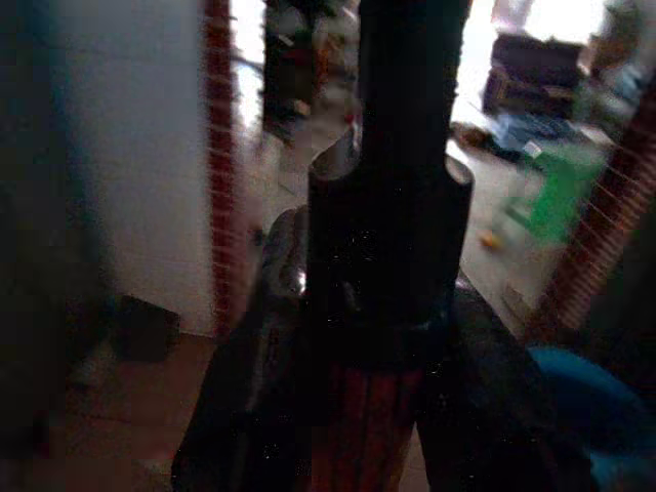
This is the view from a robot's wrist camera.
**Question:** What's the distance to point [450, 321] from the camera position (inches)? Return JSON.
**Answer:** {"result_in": 2.6}

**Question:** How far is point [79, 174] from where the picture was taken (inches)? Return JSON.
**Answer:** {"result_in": 34.3}

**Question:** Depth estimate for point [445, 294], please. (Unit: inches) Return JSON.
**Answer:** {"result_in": 2.5}

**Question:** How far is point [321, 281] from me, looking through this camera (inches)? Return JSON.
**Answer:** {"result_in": 2.5}

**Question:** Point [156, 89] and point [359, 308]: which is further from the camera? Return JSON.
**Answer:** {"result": "point [156, 89]"}

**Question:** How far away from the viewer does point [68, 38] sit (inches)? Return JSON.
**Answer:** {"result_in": 31.6}

